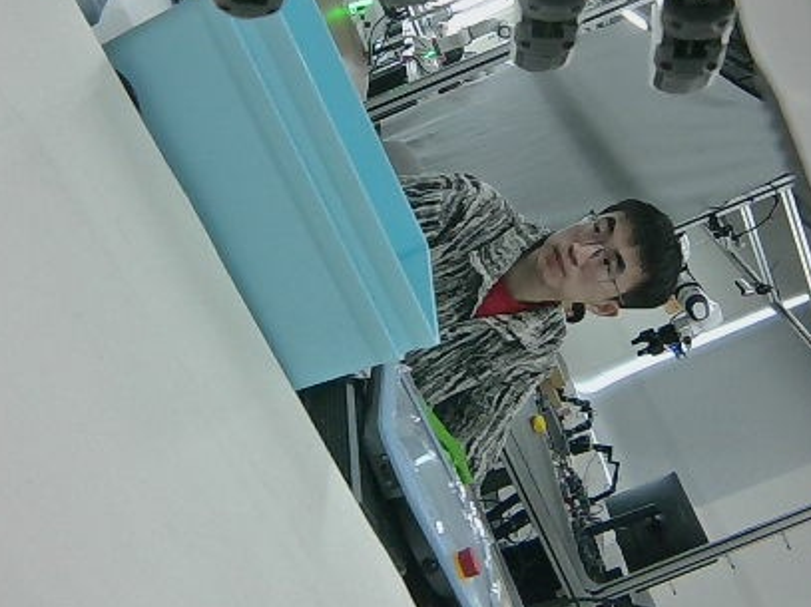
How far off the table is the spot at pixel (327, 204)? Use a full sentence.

The spot at pixel (327, 204) is 86 mm above the table.

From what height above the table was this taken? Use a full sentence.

The lens's height over the table is 232 mm.

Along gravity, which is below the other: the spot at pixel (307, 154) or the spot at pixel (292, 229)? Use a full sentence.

Of the spot at pixel (307, 154) and the spot at pixel (292, 229), the spot at pixel (292, 229) is lower.

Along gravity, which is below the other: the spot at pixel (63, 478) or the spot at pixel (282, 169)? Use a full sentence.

Of the spot at pixel (63, 478) and the spot at pixel (282, 169), the spot at pixel (63, 478) is lower.

